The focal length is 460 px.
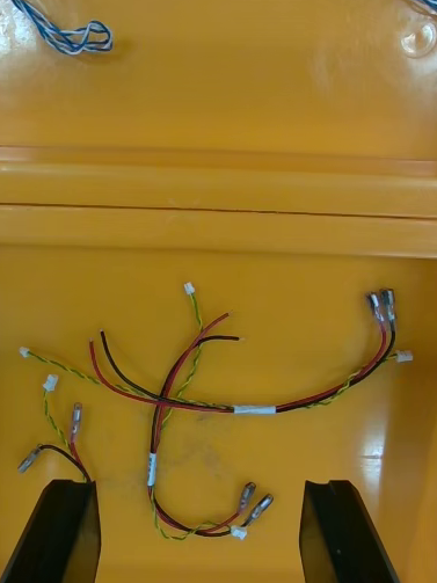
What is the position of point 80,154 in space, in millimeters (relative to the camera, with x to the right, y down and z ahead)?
(-63, -63, 205)

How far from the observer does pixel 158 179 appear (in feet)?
0.547

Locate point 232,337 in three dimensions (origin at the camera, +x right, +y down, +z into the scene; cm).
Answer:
(0.8, 2.6, 25.6)

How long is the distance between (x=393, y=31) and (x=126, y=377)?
0.222 m

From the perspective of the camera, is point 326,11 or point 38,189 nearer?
point 38,189

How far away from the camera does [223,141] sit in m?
0.222

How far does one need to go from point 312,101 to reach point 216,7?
0.203 ft

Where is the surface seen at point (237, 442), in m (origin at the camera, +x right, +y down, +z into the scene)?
(0.011, 0.090, 0.277)

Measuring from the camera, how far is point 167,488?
28.7cm

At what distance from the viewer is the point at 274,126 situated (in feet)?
0.722

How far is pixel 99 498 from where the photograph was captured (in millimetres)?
284

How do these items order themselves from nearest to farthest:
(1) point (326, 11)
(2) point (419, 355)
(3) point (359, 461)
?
(1) point (326, 11) < (2) point (419, 355) < (3) point (359, 461)

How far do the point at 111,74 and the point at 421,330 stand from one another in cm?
21.1

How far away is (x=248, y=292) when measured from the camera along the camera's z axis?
24.8 centimetres

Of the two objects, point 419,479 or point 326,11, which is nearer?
point 326,11

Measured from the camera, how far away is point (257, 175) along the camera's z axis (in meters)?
0.167

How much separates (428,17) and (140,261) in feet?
0.590

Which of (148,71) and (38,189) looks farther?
(148,71)

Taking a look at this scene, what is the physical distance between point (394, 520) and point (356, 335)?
0.133 metres

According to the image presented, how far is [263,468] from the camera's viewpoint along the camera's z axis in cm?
28.4

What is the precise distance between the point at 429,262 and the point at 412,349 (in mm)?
51

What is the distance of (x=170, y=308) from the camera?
0.249m

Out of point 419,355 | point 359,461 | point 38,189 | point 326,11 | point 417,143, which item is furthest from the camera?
point 359,461
